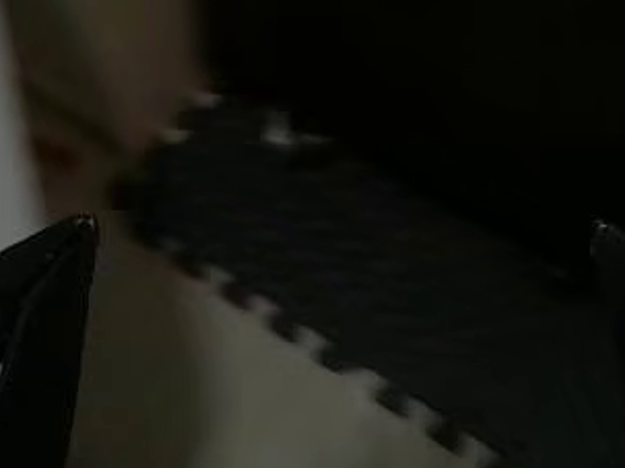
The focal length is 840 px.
Can you tell how far point [320, 157] is from the camera? 935mm
Is the camera more than 2000mm away from point [491, 361]? No
What's the camera's distance to point [341, 386]? 872mm
Find the depth of point [199, 159]. 910mm
What's the distance to point [458, 433] from the camera position? 861mm
what is distance between point [320, 157] and point [341, 386] 248mm
Please compute the straight-line distance between point [491, 361] and point [199, 159]. 371mm
